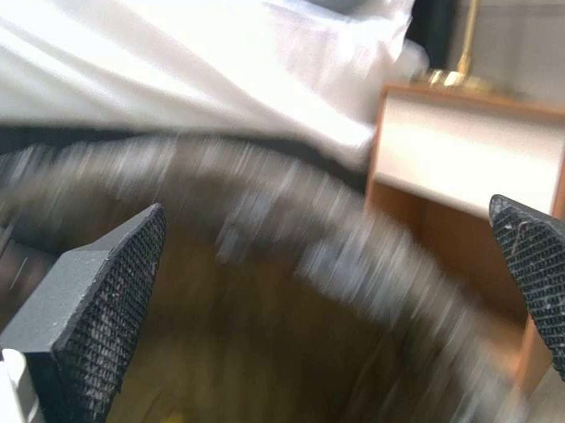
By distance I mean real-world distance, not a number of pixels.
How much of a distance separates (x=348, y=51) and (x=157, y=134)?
1.428ft

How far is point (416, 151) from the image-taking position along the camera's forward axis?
2.692 ft

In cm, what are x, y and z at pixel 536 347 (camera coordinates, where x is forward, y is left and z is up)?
(73.7, -48.9, -19.7)

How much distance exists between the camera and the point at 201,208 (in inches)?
9.45

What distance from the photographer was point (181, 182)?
0.778 feet

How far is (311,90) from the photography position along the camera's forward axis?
831mm

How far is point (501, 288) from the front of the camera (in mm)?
973

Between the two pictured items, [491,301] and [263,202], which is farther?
[491,301]

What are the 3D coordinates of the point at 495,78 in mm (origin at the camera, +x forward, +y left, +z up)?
(957, -533, 251)

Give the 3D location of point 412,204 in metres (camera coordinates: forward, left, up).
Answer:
(0.961, -0.321, 0.014)

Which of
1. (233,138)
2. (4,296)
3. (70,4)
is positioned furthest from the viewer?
(233,138)

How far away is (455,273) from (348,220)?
947 mm

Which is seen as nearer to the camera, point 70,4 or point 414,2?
point 70,4

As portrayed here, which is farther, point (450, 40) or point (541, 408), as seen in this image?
point (450, 40)

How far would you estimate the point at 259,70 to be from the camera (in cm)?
76.4

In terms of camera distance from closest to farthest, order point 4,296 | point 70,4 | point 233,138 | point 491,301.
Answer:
point 4,296
point 70,4
point 233,138
point 491,301

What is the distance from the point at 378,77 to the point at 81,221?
2.595 feet

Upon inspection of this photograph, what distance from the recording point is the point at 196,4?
68.1cm

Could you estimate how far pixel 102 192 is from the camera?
0.22 m

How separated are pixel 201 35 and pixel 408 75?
505 mm

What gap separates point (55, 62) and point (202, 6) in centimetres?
24.6

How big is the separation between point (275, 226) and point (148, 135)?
501 millimetres

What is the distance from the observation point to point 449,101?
76.3cm
